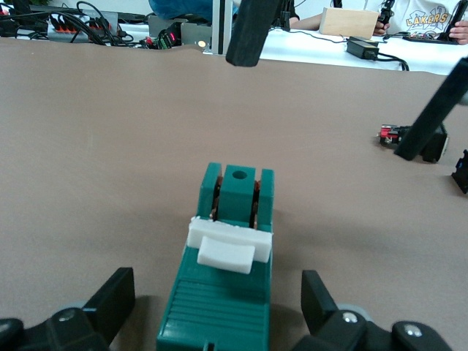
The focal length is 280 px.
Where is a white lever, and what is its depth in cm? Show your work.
Location: (229, 248)
Edges: (198, 249), (252, 261)
Span in pixels = sqrt((252 - 198)**2 + (261 - 249)**2) = 55 px
Actual span ~ 2.3 cm
Distance = focal length * actual span / span in pixels = 280 * 2.3 / 55 = 11.7 cm
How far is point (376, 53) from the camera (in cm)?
76.7
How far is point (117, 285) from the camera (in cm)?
13.1
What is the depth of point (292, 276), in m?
0.169
